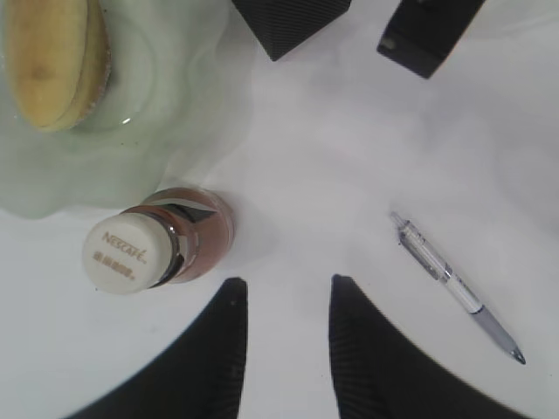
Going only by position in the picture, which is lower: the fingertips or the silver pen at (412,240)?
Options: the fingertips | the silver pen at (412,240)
the fingertips
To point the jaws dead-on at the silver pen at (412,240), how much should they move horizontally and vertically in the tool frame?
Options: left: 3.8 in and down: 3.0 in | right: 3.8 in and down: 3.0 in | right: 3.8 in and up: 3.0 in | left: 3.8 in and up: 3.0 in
right: 3.8 in and down: 3.0 in
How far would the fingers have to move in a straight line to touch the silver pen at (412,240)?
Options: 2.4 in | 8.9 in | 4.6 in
8.9 in
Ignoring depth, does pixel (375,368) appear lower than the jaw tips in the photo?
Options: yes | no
yes
